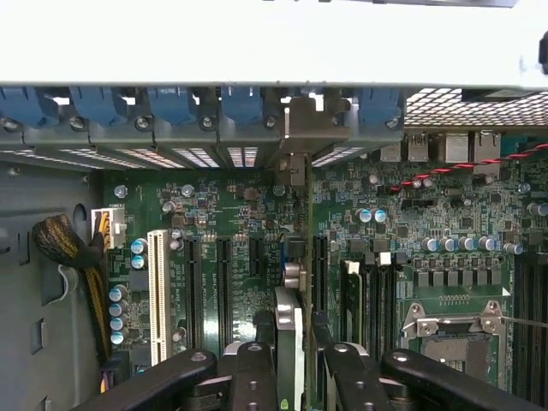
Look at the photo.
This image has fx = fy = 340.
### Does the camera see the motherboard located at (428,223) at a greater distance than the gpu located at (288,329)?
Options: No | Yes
Yes

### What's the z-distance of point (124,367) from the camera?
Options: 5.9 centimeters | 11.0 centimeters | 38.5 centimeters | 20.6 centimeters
20.6 centimeters

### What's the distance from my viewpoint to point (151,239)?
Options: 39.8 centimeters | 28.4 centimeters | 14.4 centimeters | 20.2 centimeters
20.2 centimeters

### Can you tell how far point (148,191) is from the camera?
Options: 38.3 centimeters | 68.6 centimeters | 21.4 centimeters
21.4 centimeters

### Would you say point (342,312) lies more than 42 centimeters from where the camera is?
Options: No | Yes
No

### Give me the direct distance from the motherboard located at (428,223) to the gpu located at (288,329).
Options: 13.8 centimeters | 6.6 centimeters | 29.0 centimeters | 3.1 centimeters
13.8 centimeters

